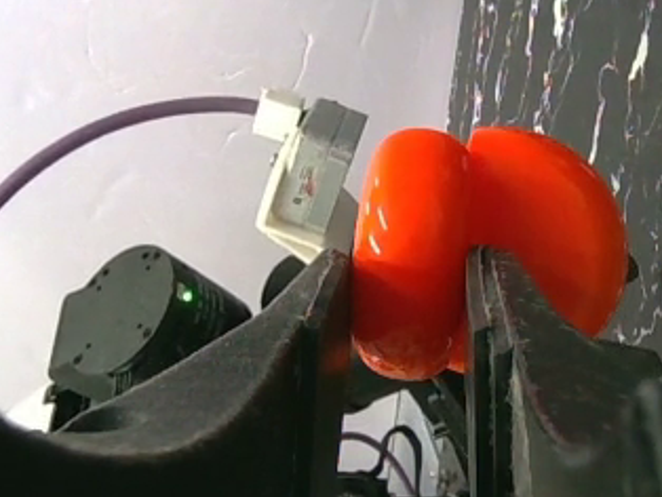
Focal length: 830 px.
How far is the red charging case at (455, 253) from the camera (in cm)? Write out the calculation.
Actual size ≈ 5.0 cm
Edge pixels: (355, 253), (627, 253)
Size in the image = 627 - 355 = 272 px
Distance from the camera = focal length × actual size / size in the image = 830 × 5.0 / 272 = 15.3 cm
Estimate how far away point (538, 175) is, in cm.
15.2
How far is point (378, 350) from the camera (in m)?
0.141
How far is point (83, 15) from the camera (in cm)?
74.5
